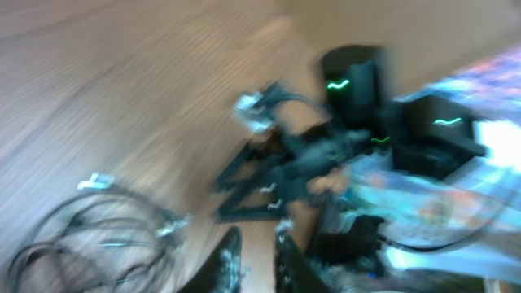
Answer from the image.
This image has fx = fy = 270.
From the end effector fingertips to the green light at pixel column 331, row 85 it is 20.3 cm.
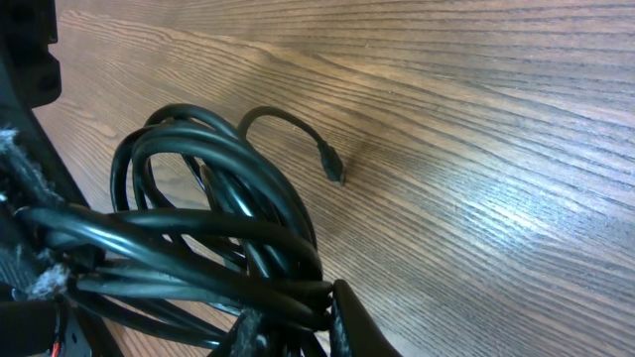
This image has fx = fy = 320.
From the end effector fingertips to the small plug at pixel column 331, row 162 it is 15.1 cm.
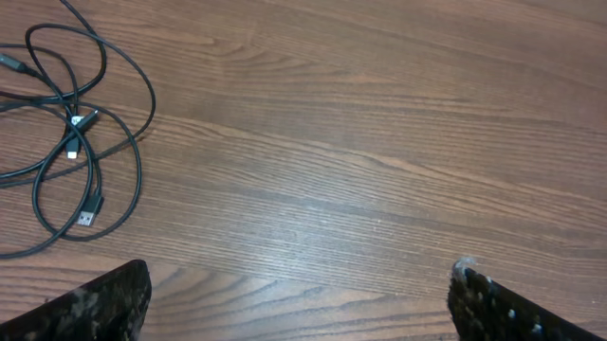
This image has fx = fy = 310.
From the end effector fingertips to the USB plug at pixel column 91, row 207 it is 29.0 cm.
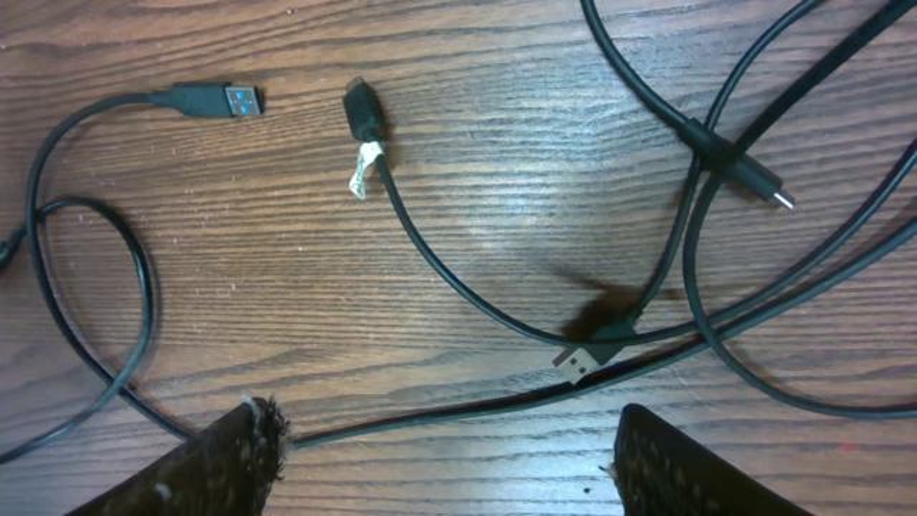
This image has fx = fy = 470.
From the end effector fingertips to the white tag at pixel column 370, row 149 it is 11.3 cm.
